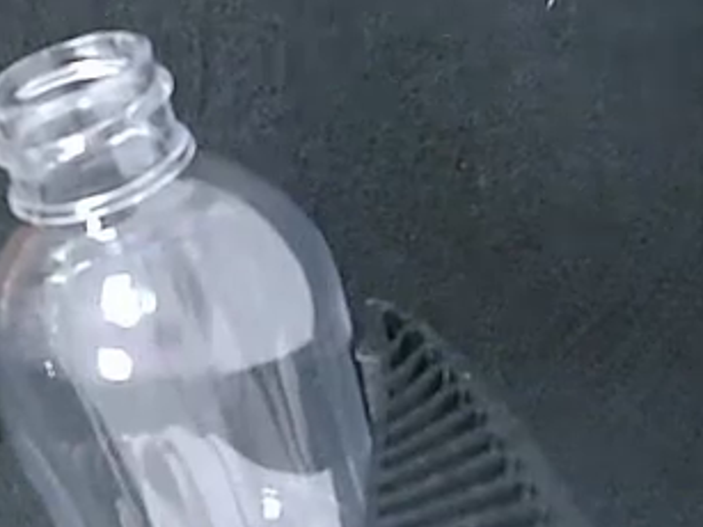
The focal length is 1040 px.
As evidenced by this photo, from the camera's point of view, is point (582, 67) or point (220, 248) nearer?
point (220, 248)

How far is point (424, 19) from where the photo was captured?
194 millimetres

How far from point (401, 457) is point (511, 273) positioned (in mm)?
88

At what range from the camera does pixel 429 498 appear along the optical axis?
0.105 m

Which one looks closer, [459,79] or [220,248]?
[220,248]

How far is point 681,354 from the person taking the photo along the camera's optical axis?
0.197m

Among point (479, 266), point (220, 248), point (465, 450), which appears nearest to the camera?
point (465, 450)

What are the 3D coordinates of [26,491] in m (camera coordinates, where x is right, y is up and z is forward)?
(-0.057, -0.040, 0.180)

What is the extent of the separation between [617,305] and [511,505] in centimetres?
9.8

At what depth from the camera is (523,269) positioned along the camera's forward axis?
0.194 m

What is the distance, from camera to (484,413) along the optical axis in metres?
0.116

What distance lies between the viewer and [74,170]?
0.131 meters

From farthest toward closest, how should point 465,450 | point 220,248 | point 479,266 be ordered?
point 479,266
point 220,248
point 465,450

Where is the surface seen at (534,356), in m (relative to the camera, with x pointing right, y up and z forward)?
(0.032, -0.016, 0.194)

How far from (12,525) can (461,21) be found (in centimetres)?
12.2

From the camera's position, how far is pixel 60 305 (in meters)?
0.131

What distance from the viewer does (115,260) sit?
0.435ft

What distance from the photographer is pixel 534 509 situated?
10.4 cm

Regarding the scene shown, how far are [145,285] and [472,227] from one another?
7.8 cm

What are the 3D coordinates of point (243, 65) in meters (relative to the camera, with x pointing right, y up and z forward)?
(-0.020, 0.036, 0.189)

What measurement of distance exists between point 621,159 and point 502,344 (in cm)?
4.0

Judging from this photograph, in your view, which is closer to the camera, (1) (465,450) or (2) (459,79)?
(1) (465,450)
